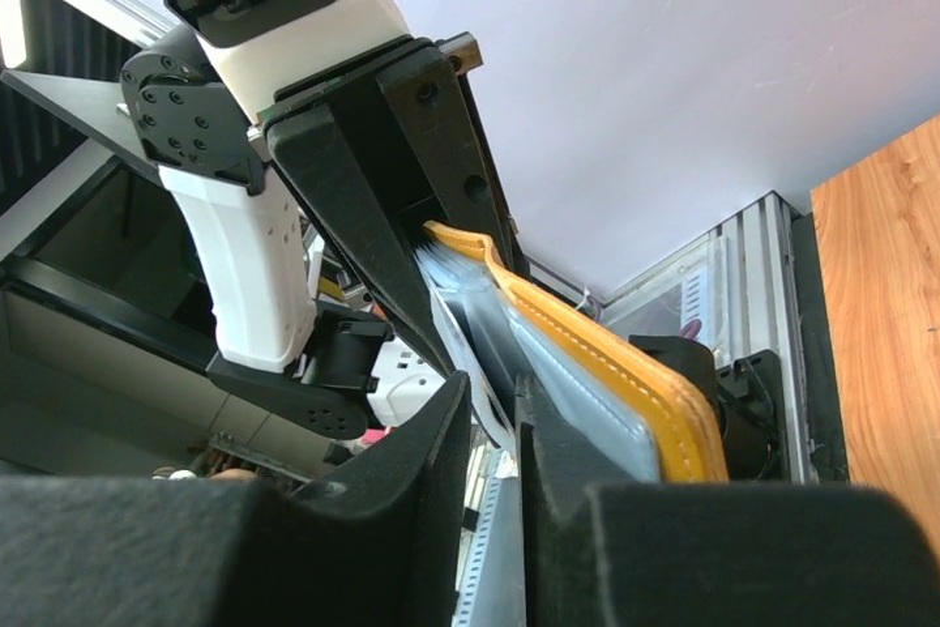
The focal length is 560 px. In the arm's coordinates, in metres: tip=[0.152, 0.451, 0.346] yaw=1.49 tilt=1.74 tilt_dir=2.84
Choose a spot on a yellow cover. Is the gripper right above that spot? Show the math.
Yellow cover: at (650, 388)
Going straight down, the gripper lands: below the image
Gap right in the image ≈ 0.045 m
Gap up in the image ≈ -0.040 m (as if seen from straight overhead; perspective puts the point's pixel above the landing spot)
Image right, in the arm's axes = (cos(yaw), sin(yaw)) = (cos(1.49), sin(1.49)) = (0.081, 0.997)
Image up, in the arm's axes = (-sin(yaw), cos(yaw)) = (-0.997, 0.081)
Move = gap right * image right + gap up * image up = 0.045 * (0.081, 0.997) + (-0.040) * (-0.997, 0.081) = (0.044, 0.042) m
Goal = tip + move = (0.152, 0.451) + (0.044, 0.042) = (0.196, 0.493) m
Length of the move = sqrt(0.044^2 + 0.042^2) = 0.061 m
Lined up (within 0.02 m)? 0.061 >= 0.02, so no
